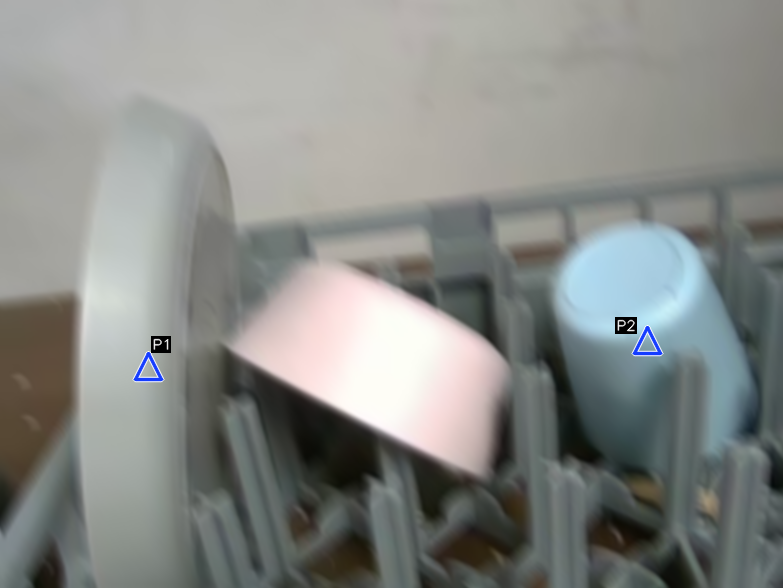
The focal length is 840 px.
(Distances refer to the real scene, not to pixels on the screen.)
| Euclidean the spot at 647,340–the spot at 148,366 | 17 cm |
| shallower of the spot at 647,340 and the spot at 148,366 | The spot at 148,366 |
